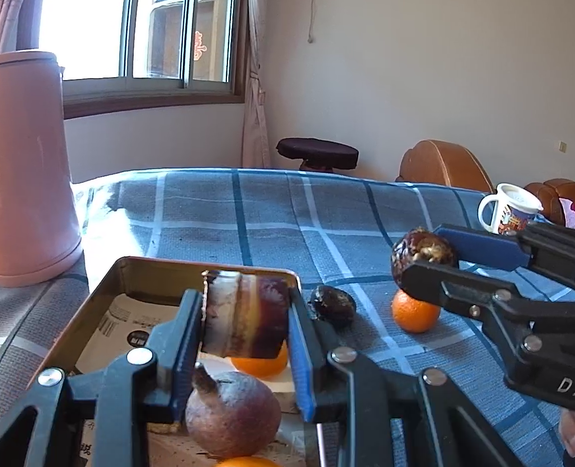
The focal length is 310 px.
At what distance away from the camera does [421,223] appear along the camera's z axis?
473 mm

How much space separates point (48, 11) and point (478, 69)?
9.364ft

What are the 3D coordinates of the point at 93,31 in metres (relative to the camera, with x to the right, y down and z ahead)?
(-0.796, -0.875, 0.901)

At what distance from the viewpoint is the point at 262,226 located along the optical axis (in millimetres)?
382

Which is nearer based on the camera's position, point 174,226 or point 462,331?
point 462,331

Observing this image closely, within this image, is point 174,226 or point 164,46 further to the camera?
point 164,46

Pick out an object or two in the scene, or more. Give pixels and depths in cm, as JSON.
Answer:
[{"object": "cut brown chunk", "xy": [244, 314], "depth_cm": 10.3}, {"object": "tin tray", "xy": [111, 294], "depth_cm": 21.3}]

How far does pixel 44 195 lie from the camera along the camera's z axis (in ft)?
0.747

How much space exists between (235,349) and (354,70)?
8.580 feet

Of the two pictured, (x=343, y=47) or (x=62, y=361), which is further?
(x=343, y=47)

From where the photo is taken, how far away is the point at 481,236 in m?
0.141

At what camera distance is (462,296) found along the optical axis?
4.25 inches

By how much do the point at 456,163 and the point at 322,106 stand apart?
1428 millimetres

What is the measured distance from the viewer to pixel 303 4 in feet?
6.836

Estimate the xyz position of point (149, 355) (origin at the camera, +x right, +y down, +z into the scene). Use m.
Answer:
(-0.038, 0.035, 0.075)

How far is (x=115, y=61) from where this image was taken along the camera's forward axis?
1096 mm

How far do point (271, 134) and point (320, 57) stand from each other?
0.817 meters

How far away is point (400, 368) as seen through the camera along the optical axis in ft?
0.709
